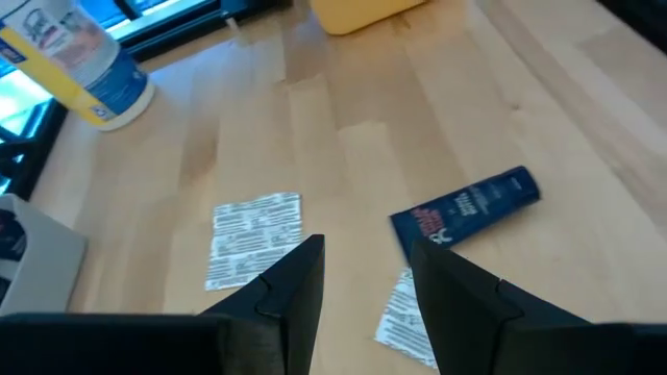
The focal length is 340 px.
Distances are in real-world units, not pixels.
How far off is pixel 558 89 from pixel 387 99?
0.152 metres

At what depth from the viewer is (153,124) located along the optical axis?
0.453 meters

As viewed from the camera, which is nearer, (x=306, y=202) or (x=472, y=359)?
(x=472, y=359)

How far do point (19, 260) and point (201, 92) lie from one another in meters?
0.272

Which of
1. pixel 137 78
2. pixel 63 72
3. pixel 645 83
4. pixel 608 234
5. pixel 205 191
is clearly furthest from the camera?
pixel 137 78

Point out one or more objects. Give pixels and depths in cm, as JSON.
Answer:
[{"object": "tube", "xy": [468, 206], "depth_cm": 23.8}, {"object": "packet", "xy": [254, 239], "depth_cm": 30.5}]

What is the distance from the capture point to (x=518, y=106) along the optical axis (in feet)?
0.963

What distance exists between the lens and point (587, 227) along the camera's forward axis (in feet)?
0.745

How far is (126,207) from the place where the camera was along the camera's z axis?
38.0 centimetres

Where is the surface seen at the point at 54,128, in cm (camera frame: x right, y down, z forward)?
(-43.5, -9.6, 51.6)

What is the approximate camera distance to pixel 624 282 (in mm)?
205

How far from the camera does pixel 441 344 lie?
0.271 ft

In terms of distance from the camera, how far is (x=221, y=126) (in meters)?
0.406

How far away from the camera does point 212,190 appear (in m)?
0.354

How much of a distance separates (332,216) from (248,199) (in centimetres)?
9.3

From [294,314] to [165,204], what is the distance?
349 mm

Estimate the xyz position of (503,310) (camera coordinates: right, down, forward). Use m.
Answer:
(0.030, 0.022, 0.061)

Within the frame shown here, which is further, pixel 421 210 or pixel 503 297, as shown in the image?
pixel 421 210
